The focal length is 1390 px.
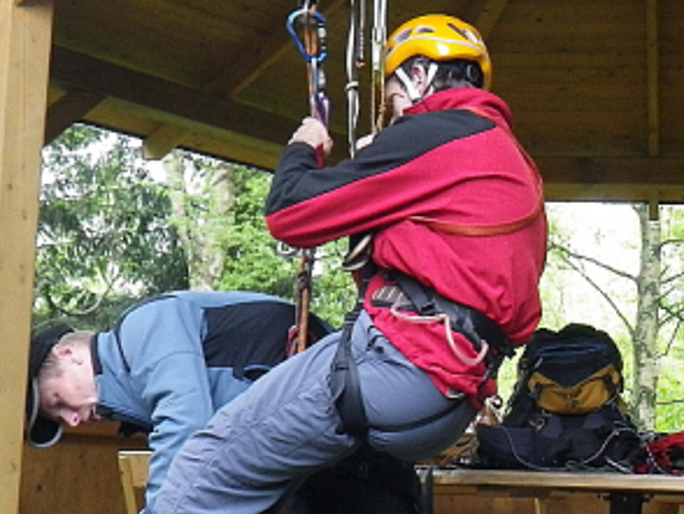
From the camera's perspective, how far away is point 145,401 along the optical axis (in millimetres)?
3335

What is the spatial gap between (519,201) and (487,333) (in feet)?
1.02

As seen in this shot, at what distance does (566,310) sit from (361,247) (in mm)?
21198

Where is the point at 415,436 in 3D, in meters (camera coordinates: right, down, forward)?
(0.16, 0.40, 3.06)

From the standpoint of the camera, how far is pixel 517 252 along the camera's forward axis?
3.11 meters

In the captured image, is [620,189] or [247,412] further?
[620,189]

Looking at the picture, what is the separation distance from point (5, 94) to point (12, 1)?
0.24m

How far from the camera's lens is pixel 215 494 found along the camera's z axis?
3.06 m

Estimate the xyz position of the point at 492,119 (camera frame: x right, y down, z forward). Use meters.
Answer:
(0.35, -0.32, 3.24)

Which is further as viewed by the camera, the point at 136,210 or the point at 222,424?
the point at 136,210

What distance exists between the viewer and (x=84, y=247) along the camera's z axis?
1600 cm

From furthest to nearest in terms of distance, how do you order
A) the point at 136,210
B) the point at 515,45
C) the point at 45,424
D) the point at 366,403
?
the point at 136,210, the point at 515,45, the point at 45,424, the point at 366,403

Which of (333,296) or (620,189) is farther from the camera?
(333,296)

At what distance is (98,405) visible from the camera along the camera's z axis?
340 cm

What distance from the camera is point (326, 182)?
312 cm

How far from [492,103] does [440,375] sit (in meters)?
0.69

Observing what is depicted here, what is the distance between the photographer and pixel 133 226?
52.9 ft

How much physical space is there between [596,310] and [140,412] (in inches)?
815

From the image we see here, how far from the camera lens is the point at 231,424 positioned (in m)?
3.09

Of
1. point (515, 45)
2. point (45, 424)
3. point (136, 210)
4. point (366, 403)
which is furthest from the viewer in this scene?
point (136, 210)

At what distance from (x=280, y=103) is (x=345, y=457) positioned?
4.54 metres

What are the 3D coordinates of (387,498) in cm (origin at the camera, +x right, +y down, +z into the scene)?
(11, 61, 348)

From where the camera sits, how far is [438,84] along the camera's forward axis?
339 cm
